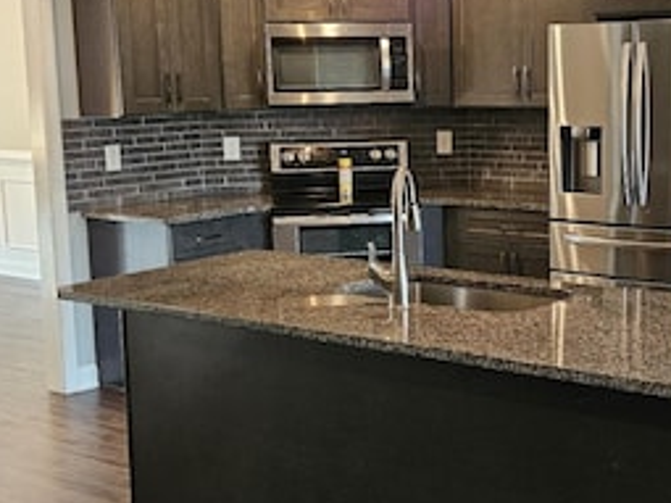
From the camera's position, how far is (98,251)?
5667mm

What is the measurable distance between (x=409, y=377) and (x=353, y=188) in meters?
3.30

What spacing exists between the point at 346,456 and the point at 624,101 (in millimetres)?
2168

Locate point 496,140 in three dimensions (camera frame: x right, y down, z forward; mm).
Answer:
(869, -600, 6221)

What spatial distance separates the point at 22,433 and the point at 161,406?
1.67 metres

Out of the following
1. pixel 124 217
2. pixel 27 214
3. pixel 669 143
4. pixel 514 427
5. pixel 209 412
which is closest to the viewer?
pixel 514 427

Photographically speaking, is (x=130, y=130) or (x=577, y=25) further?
(x=130, y=130)

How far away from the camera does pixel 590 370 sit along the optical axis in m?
2.34

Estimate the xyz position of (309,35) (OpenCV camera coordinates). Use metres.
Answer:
(-0.12, -1.05, 5.69)

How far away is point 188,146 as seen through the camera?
19.8ft

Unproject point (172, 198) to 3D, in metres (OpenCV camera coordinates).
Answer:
(-0.81, -0.27, 5.97)

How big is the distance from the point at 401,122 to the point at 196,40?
4.14 feet

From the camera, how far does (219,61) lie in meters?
5.77

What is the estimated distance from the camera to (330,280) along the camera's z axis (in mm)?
3487

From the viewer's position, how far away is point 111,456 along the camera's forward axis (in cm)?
468

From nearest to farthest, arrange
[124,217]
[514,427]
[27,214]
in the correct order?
[514,427]
[124,217]
[27,214]

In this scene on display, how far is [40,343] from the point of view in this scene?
6.75 m

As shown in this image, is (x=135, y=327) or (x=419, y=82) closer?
(x=135, y=327)

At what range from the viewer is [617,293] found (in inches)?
124

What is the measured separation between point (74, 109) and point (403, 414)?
10.3ft

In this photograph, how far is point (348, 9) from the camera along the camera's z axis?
5.72 m

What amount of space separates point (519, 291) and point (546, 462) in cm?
67

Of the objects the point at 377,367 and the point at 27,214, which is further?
the point at 27,214
